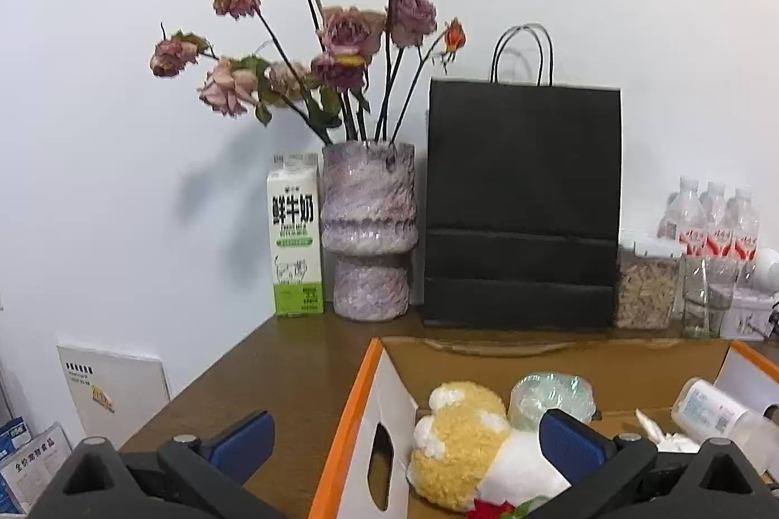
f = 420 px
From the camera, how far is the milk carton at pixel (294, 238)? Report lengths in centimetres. Maybe 56.6 cm.
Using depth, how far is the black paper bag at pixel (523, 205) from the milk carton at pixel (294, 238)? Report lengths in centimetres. 31.3 cm
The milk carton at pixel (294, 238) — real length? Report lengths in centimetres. around 23.3 cm
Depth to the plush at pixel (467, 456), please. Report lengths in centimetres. Maybe 21.4 cm.
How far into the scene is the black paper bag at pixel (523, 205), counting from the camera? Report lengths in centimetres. About 50.0 cm.
